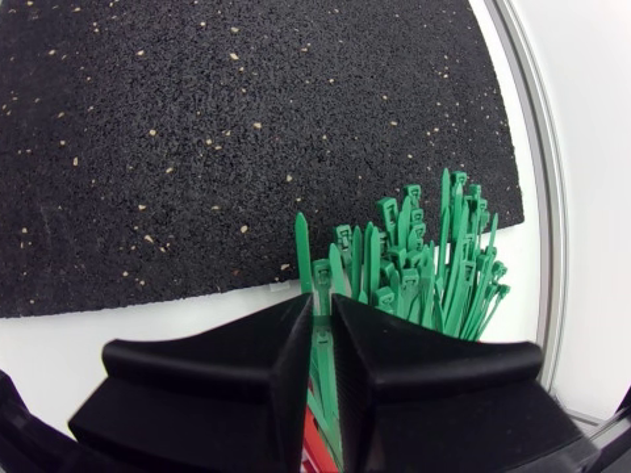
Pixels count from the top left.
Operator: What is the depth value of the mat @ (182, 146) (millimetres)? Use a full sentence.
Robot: The camera sees the mat @ (182, 146) at a depth of 176 mm.
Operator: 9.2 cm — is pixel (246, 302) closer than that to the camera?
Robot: no
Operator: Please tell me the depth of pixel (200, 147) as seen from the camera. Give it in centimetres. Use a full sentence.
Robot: Measured from the camera, pixel (200, 147) is 18.1 cm away.
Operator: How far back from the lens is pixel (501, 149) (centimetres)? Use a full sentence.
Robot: The z-distance from the camera to pixel (501, 149) is 29.5 cm.
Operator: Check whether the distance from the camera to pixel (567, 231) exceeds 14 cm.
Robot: yes
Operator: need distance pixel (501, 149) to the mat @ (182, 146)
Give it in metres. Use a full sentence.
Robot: The actual distance between pixel (501, 149) and the mat @ (182, 146) is close to 0.334 m.
